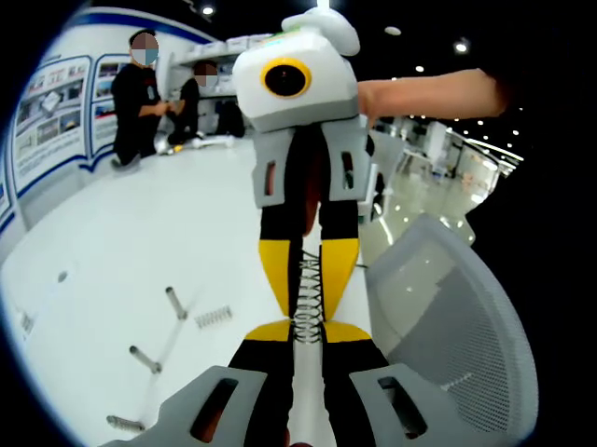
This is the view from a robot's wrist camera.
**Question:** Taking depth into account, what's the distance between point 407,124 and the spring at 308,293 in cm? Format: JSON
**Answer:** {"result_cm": 638.3}

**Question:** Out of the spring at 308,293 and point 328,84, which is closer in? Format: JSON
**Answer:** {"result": "point 328,84"}

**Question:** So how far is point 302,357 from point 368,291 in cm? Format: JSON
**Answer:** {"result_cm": 17.6}

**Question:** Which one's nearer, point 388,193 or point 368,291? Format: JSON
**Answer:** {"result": "point 368,291"}

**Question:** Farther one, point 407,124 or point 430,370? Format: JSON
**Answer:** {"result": "point 407,124"}

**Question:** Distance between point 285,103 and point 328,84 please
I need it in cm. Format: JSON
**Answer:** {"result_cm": 2.8}

